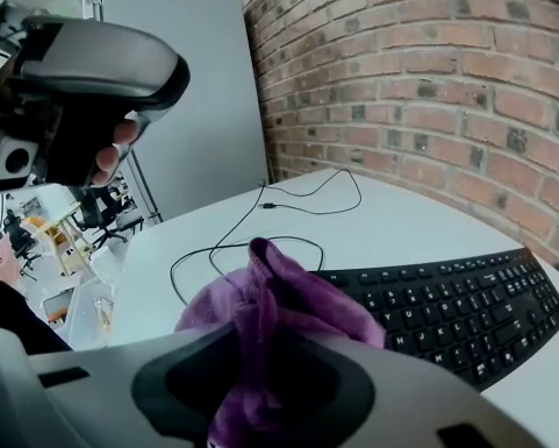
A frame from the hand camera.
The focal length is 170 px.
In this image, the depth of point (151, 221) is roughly 55.2 cm.
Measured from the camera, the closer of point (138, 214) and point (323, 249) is point (323, 249).
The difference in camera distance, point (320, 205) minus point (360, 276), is 19.9 cm.
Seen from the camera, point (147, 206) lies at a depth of 52.6 cm.
